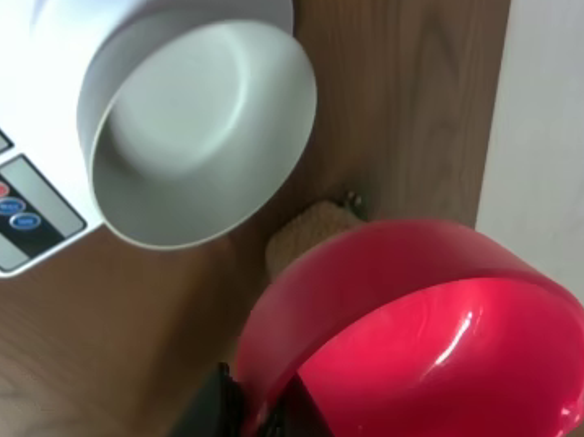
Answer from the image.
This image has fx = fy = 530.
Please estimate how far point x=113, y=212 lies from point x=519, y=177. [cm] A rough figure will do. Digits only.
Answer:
54
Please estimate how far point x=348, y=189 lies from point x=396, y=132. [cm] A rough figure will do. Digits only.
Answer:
7
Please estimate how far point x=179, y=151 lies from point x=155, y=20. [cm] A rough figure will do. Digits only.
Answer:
8
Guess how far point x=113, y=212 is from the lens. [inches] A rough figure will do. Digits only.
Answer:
9
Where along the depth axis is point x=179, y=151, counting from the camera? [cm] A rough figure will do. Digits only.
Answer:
29
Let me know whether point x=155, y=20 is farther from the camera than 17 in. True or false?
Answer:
false
